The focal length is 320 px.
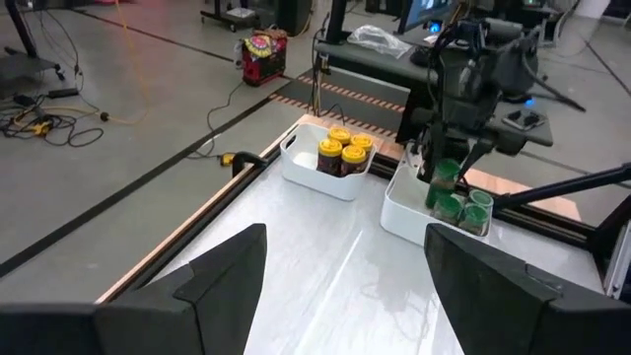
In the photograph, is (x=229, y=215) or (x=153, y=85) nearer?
(x=229, y=215)

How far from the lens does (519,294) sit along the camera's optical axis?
0.06 meters

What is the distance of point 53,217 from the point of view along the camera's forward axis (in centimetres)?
161.3

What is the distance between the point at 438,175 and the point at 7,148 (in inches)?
101.63

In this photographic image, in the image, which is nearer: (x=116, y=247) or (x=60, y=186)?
(x=116, y=247)

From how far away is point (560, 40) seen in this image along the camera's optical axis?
16.097 feet

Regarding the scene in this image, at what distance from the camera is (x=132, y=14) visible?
4.41 meters

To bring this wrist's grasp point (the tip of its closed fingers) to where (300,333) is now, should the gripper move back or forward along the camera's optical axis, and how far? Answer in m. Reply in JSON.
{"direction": "forward", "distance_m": 0.357}

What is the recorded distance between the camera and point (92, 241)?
153.2 cm

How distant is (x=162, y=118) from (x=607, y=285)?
2.65 meters

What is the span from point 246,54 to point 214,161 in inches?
54.51

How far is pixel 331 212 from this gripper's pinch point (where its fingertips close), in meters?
0.56

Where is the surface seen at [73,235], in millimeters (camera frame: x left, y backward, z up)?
(1198, -1545, -267)

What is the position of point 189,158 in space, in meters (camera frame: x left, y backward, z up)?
(0.855, -2.117, 0.149)

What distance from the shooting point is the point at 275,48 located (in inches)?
123.43

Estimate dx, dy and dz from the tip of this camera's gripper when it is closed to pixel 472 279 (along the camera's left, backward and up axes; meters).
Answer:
(-0.028, 0.031, -0.006)

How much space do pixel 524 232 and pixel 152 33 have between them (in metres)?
4.56

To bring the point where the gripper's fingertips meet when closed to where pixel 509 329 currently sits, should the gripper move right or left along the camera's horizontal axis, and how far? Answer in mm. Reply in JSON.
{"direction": "right", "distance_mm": 30}

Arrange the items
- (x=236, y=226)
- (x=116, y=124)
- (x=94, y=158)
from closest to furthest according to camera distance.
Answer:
(x=236, y=226)
(x=94, y=158)
(x=116, y=124)

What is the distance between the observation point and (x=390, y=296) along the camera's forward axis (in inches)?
20.97

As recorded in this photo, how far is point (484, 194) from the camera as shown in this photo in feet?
1.96

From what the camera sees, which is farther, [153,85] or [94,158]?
[153,85]

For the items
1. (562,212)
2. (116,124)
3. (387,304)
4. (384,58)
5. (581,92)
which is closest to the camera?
(387,304)

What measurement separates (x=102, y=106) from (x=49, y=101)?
15.58 inches

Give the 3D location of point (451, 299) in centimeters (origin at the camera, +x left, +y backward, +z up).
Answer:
(-3.7, -9.0, -3.4)

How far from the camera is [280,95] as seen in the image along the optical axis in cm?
301.3

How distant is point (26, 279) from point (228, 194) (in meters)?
1.32
